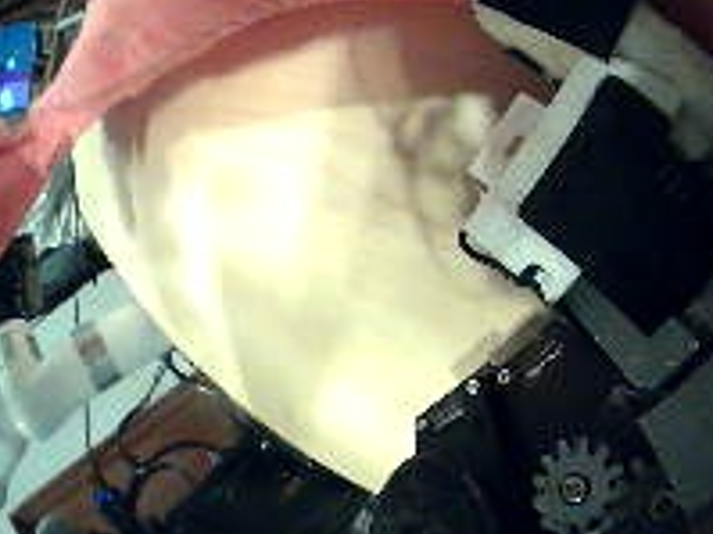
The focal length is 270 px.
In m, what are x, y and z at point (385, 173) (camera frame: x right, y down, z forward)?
(0.009, -0.031, 0.085)

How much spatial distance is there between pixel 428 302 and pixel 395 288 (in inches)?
0.52

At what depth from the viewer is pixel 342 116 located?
84 mm

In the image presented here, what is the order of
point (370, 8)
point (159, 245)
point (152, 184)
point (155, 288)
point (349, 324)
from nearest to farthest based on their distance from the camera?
1. point (370, 8)
2. point (349, 324)
3. point (152, 184)
4. point (159, 245)
5. point (155, 288)

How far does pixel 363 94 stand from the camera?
77mm

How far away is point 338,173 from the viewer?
3.70 inches

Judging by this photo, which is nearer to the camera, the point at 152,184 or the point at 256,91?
the point at 256,91

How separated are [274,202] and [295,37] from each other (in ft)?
0.223

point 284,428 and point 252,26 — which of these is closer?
point 252,26

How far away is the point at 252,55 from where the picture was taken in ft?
0.298

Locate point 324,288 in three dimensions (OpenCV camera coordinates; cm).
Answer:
(-1.4, 1.0, 12.1)

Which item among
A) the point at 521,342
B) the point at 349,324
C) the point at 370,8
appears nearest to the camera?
the point at 370,8

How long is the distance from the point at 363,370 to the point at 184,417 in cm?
172.8

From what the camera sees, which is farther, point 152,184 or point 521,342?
point 152,184

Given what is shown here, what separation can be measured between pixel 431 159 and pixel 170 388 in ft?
6.155

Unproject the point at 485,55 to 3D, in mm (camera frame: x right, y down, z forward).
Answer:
(34, -57, 55)

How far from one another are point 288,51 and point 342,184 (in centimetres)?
5.7

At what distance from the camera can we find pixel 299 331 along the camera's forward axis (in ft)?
0.471

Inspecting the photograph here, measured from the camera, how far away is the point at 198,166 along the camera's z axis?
0.135 metres

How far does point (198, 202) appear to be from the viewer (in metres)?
0.148

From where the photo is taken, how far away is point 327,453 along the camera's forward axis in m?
0.201

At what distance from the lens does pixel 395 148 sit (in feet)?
0.262

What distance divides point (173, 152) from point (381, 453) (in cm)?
23.4
